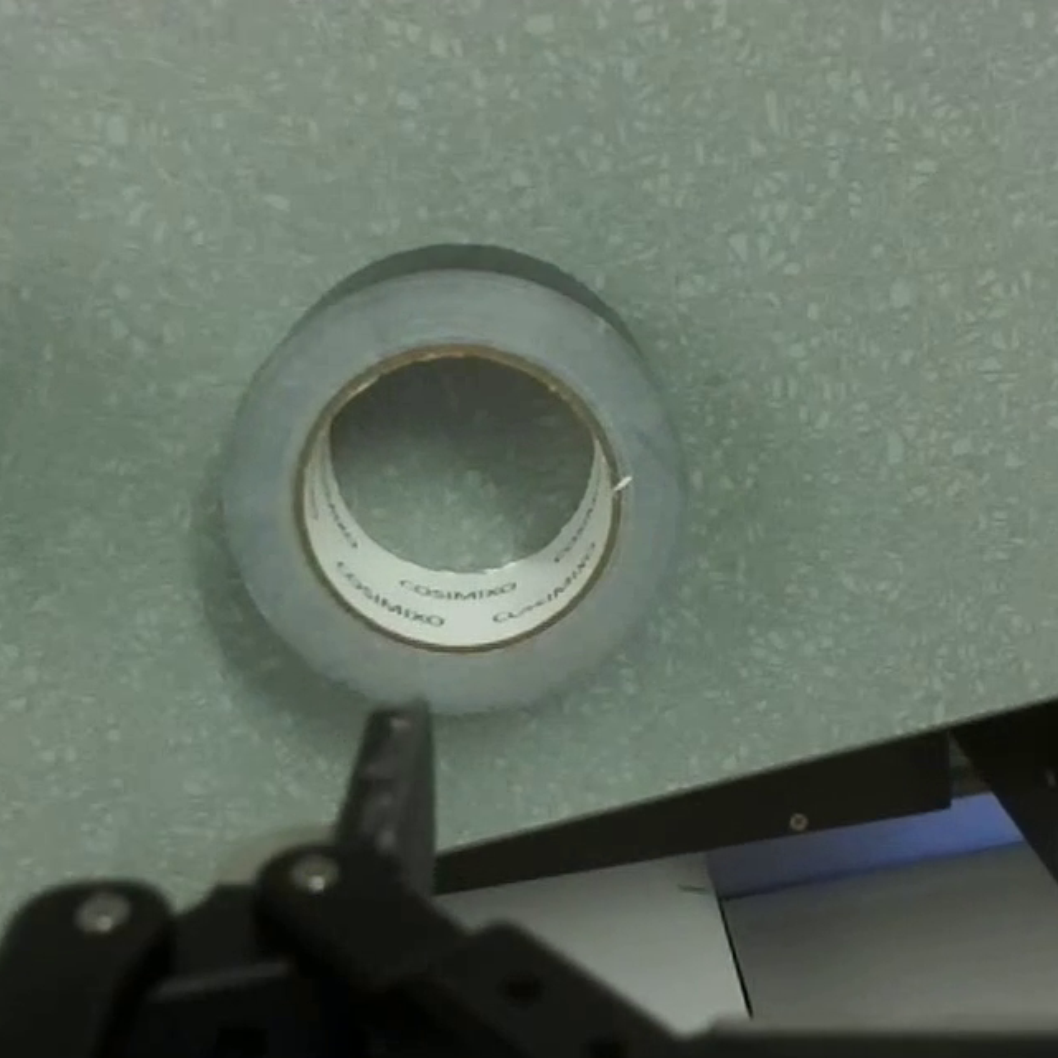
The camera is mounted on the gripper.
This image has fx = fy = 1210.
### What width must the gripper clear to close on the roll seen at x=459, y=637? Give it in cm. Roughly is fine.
approximately 11 centimeters

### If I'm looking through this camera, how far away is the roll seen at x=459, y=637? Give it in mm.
approximately 315 millimeters

